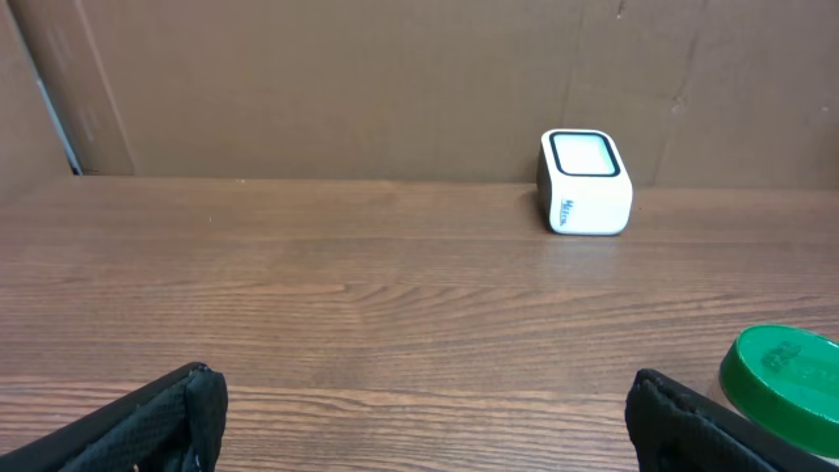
Q1. If the photo were flipped upside down, which of the white barcode scanner or the ridged green plastic lid would end up nearer the top edge?
A1. the ridged green plastic lid

Q2. Compared with the white barcode scanner, does the ridged green plastic lid need the focus ring turned more toward minimum focus?
A2. yes

Q3. Sorting the ridged green plastic lid and the white barcode scanner by pixel row counted from the top, largest first, which ends up first in the list: the white barcode scanner or the ridged green plastic lid?
A3. the ridged green plastic lid

Q4. If the gripper's lateral error is its position minus the white barcode scanner's, with rightward positive in the camera view, is that error positive or negative?
A4. negative

